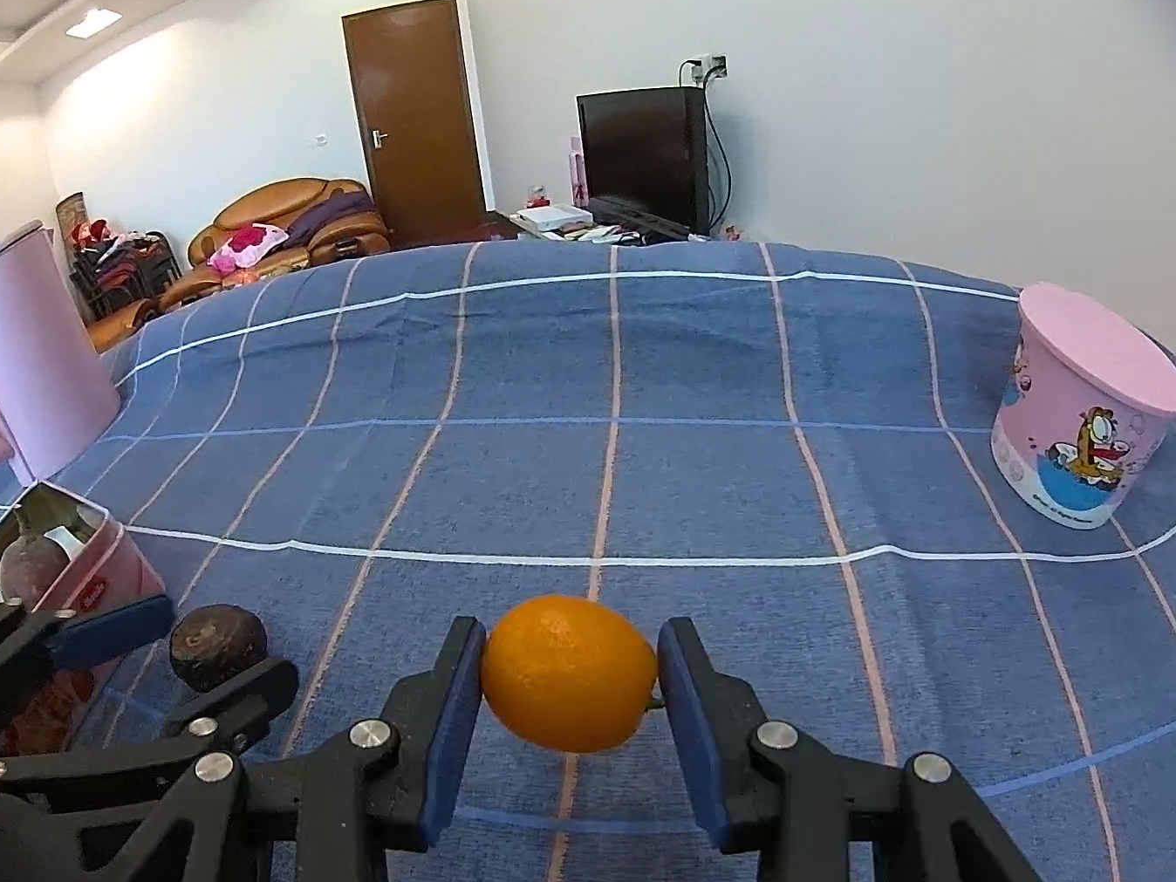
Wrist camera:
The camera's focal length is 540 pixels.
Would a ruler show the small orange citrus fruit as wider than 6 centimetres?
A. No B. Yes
A. No
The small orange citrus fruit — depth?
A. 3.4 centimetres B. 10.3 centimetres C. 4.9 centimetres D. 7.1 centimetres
B. 10.3 centimetres
